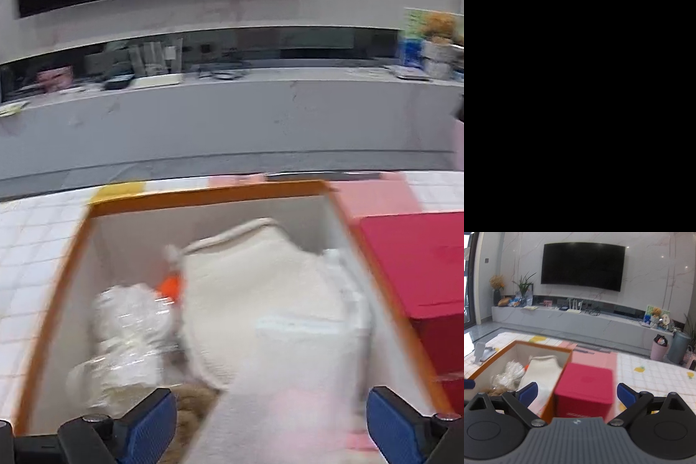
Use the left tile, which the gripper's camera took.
depth reading for the white towels at x=269, y=319 (m): 0.29
the point at x=265, y=24 observed depth (m): 1.81
3D dist the white towels at x=269, y=319 to the orange box at x=55, y=307 (m): 0.14
nearer the camera, the orange box at x=55, y=307 or the point at x=144, y=14: orange box at x=55, y=307
